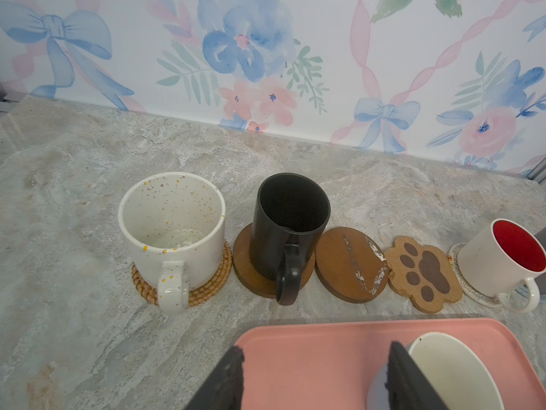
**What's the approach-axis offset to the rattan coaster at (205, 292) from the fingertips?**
Something like 6.4 in.

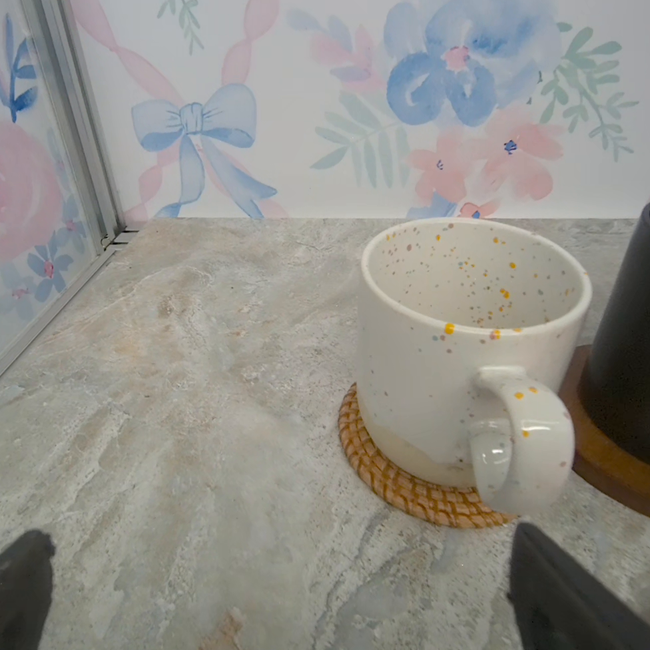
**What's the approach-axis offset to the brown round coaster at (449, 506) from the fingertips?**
Something like 3.1 in.

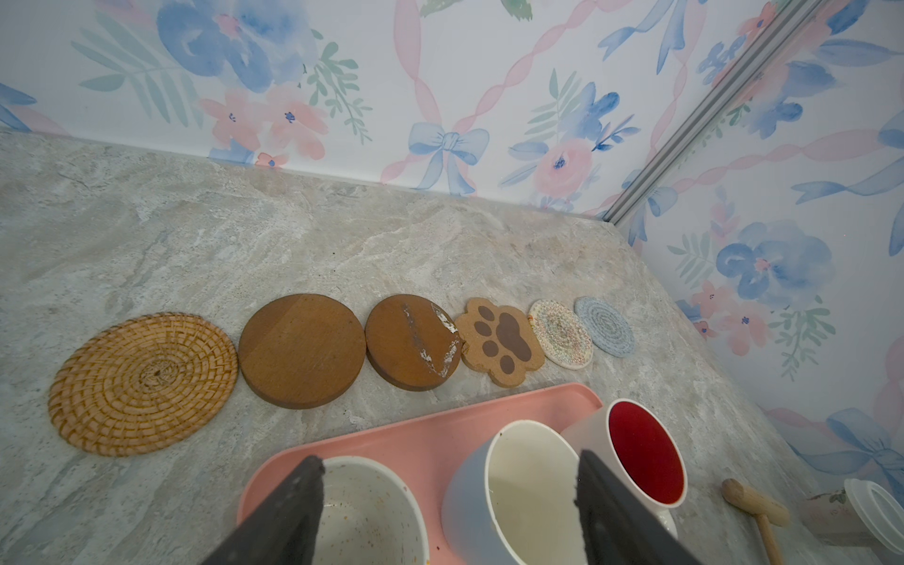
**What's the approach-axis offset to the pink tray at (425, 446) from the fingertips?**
Something like 5.1 in.

